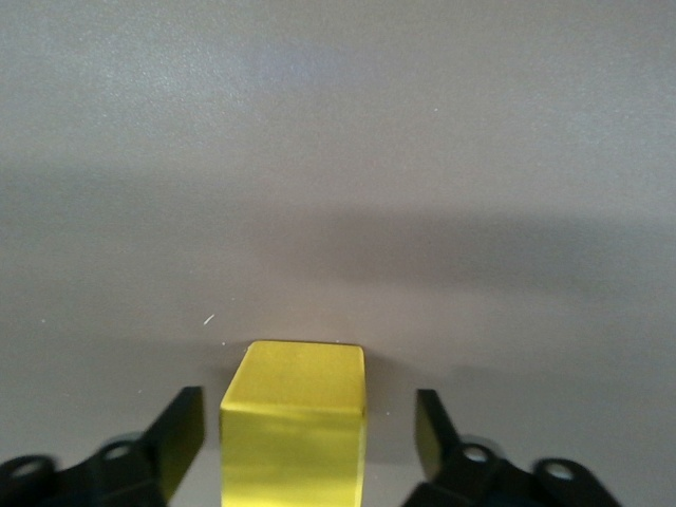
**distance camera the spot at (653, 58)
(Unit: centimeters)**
Measured from the camera, the spot at (653, 58) is 14.8 cm away.

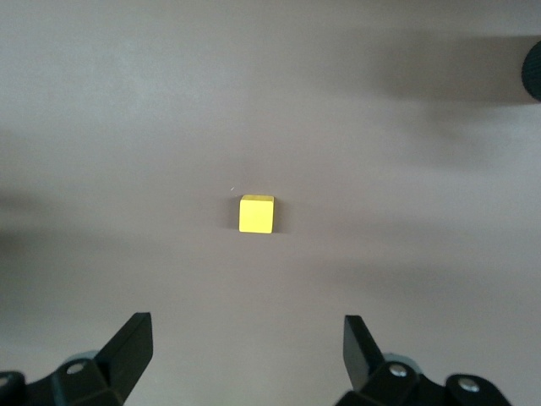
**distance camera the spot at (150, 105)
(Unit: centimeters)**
Measured from the camera, the spot at (150, 105) is 51.0 cm away.

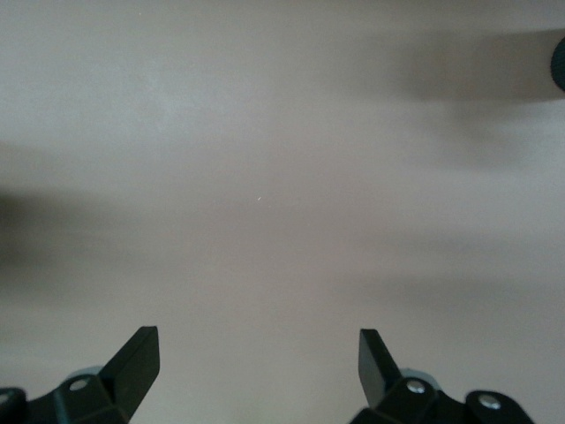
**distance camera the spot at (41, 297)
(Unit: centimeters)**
Measured from the camera, the spot at (41, 297) is 62.4 cm away.

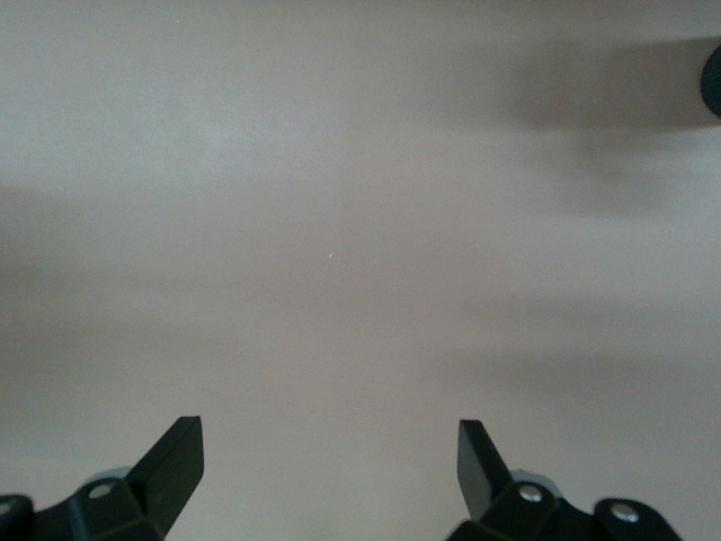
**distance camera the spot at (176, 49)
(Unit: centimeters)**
Measured from the camera, the spot at (176, 49) is 52.8 cm away.

